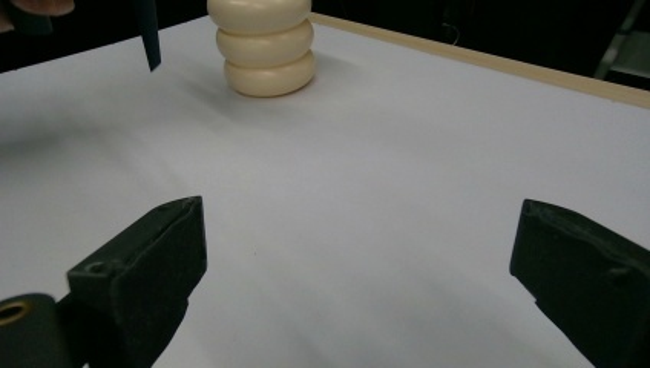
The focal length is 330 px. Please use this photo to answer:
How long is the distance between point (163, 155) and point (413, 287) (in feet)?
0.77

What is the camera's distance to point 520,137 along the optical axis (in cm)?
28.8

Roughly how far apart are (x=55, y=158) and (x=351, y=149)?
267 millimetres

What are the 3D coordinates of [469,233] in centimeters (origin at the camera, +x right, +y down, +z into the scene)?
(9.4, 3.2, 21.4)

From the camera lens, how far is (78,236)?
23.0cm

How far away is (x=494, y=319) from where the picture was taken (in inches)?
6.79

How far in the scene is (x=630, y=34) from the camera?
1.25 meters

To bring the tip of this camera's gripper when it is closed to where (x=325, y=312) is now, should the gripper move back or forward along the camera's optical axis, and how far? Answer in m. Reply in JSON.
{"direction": "forward", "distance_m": 0.068}

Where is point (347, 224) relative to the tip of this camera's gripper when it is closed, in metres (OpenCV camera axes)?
(0.006, 0.021, 0.113)

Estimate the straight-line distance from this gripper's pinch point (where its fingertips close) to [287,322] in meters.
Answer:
0.10

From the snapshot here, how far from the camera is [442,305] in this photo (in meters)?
0.18

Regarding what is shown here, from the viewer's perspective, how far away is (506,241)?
208 mm

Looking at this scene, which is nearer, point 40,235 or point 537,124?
point 40,235

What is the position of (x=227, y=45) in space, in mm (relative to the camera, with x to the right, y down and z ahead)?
(-95, -136, 326)

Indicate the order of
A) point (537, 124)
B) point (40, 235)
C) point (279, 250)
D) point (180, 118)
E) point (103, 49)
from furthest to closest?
point (103, 49), point (180, 118), point (537, 124), point (40, 235), point (279, 250)

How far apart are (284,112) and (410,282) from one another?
0.21 metres

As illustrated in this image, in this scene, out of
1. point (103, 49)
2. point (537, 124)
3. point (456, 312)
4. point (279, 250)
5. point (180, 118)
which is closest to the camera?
point (456, 312)

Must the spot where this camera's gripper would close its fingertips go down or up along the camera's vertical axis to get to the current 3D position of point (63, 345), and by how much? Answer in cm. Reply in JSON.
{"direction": "down", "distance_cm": 1.7}

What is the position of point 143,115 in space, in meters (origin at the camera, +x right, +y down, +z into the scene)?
(-0.190, -0.071, 0.347)

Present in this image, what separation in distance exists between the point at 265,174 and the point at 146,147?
0.405 ft

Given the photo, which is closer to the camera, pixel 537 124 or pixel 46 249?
pixel 46 249

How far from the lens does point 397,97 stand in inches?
13.73

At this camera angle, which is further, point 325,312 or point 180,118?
point 180,118

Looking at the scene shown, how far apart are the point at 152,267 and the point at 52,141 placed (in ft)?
1.14

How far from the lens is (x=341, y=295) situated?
18.8 cm

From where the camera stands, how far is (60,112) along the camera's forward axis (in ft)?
1.19

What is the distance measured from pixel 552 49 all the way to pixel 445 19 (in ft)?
1.64
